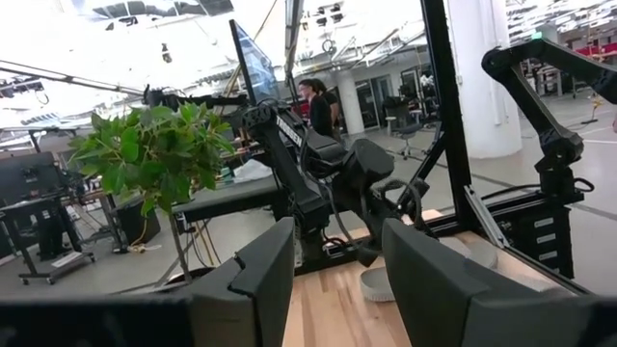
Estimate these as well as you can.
Estimate how far from the lens point (378, 67) is. No need to be exact. Answer: 4.77m
Going by depth from the camera, is point (139, 161) the nearer one relative to point (380, 95)? Yes or no? Answer: Yes
Pick the farther one: point (278, 200) or point (305, 253). Answer: Point (278, 200)
Identify the one closer to the camera: point (528, 278) or point (224, 188). Answer: Point (528, 278)
